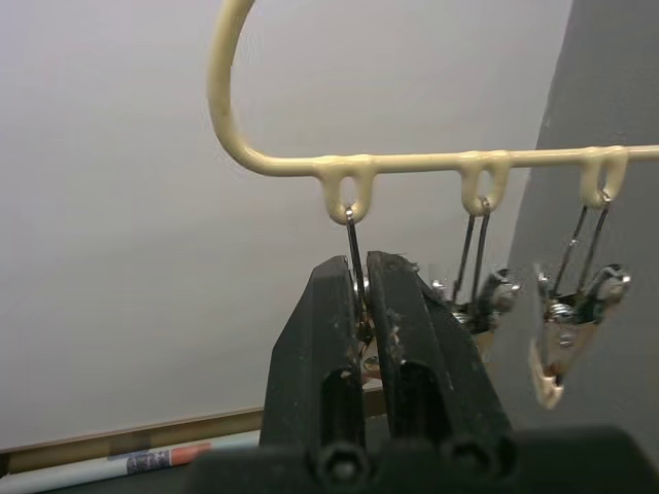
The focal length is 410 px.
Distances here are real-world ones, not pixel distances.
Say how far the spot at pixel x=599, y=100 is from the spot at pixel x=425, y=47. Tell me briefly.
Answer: 0.340 metres or so.
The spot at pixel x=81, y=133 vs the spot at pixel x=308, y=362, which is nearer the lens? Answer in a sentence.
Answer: Pretty sure it's the spot at pixel x=308, y=362.
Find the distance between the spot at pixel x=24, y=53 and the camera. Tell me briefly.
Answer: Maybe 0.597 metres.
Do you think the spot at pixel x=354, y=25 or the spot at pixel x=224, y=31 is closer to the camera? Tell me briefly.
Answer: the spot at pixel x=224, y=31
